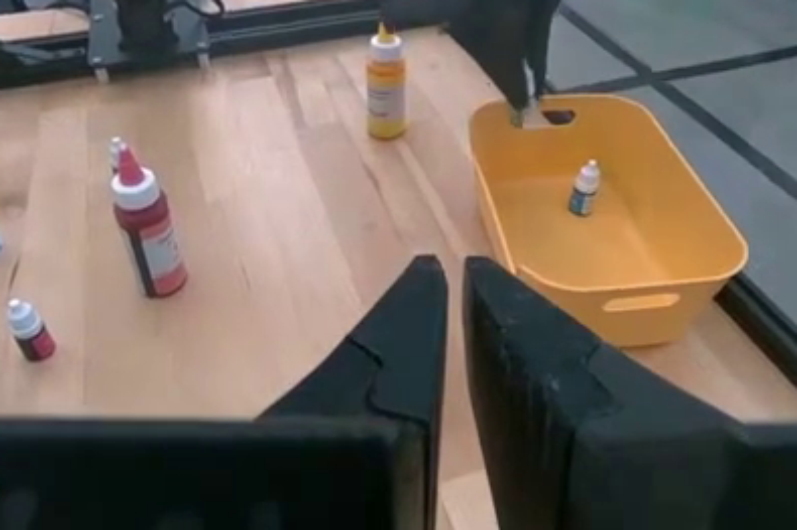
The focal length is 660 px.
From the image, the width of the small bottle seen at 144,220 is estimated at 3.1 centimeters.
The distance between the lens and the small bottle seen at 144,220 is 42.7 centimeters.
